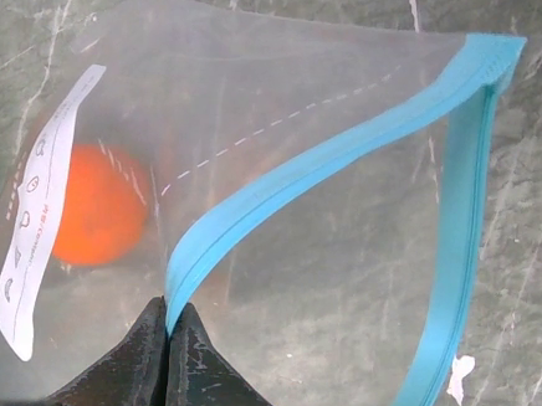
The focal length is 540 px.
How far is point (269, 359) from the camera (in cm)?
36.4
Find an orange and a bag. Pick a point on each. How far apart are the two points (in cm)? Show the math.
Orange: at (108, 188), depth ≈ 32.3 cm
Bag: at (204, 99), depth ≈ 34.7 cm
Difference in the image plane ≈ 8.3 cm
Depth difference = 34.7 - 32.3 = 2.4 cm
Straight-line distance = sqrt(difference in the image plane^2 + depth difference^2) = sqrt(8.3^2 + 2.4^2) = 8.6 cm
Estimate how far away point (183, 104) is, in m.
0.349
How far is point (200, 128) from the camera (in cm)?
34.8
